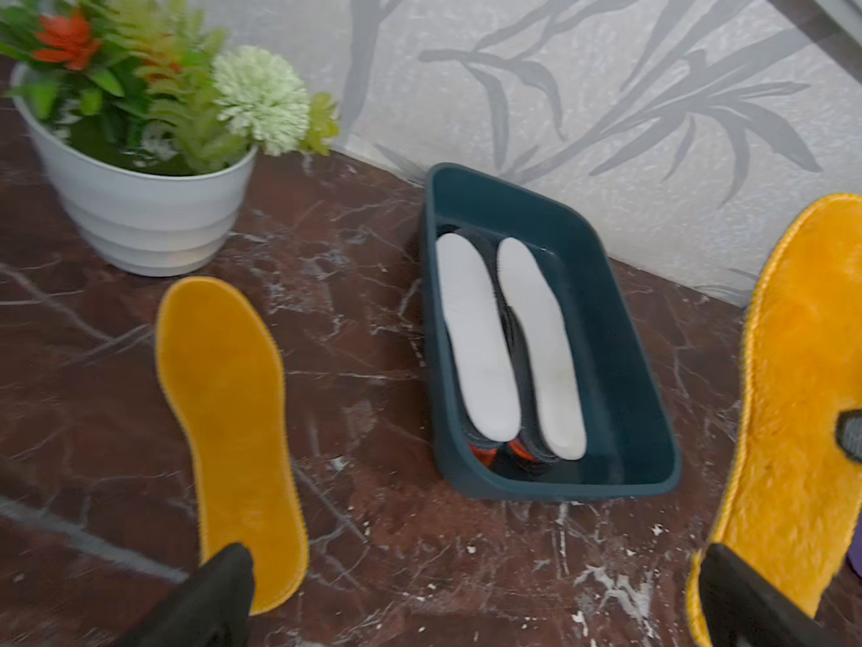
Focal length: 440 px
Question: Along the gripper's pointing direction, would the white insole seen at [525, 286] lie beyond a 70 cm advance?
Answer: No

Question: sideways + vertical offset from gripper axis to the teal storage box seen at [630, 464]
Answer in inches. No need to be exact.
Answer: right by 6, then down by 10

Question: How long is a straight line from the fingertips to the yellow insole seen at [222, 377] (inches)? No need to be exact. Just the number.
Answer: 12

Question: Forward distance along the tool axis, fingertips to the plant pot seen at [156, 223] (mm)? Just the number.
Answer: 226

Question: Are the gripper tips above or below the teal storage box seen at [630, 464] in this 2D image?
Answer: Below

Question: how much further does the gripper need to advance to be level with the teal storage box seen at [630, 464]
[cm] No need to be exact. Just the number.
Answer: 28

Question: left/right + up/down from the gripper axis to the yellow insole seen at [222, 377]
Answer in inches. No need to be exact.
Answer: left by 8, then down by 4

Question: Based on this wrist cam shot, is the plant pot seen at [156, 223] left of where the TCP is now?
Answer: Yes

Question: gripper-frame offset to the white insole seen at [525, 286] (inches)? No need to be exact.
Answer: right by 2, then down by 4, then forward by 15

